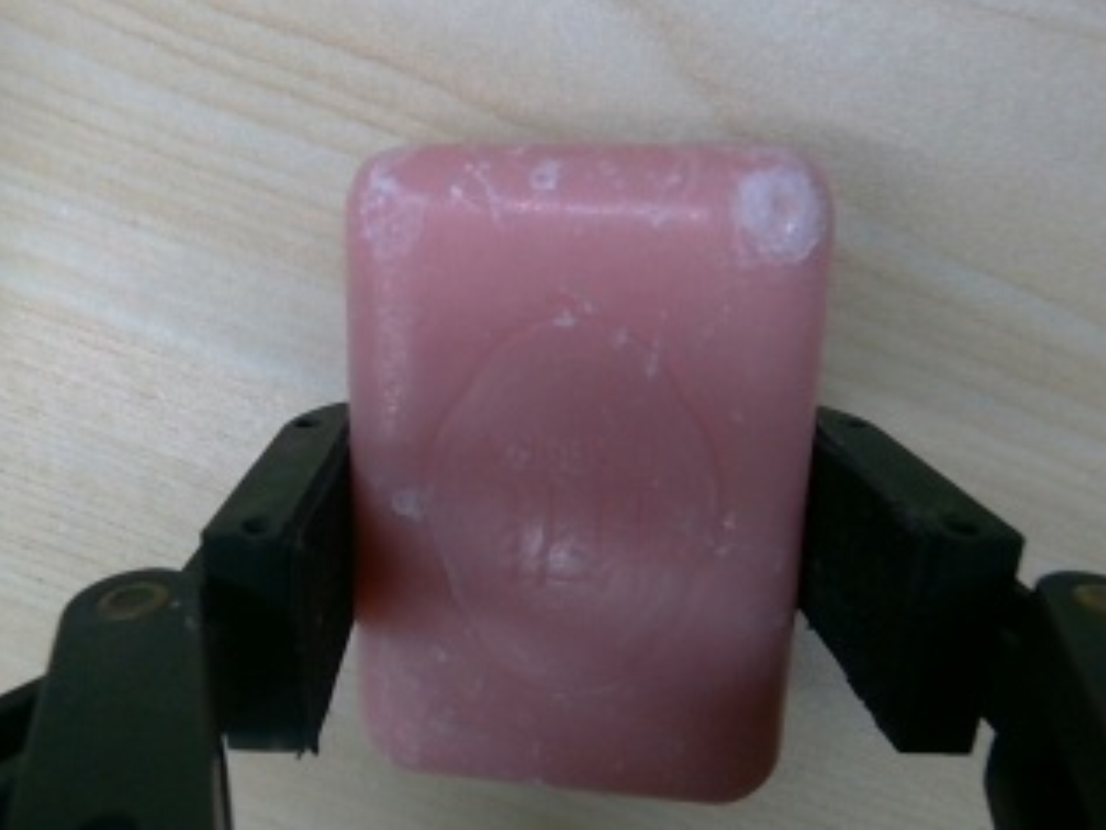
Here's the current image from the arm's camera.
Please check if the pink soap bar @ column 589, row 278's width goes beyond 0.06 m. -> no
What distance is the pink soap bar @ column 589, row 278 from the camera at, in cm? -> 7.1 cm
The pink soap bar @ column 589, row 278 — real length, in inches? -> 2.6 in
